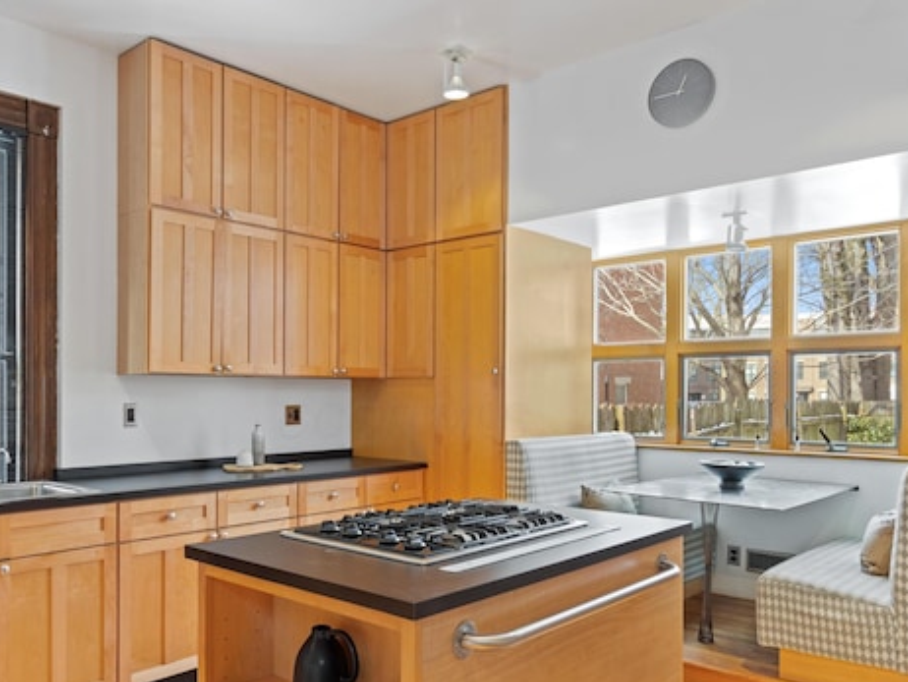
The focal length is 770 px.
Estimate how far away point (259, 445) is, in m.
3.967
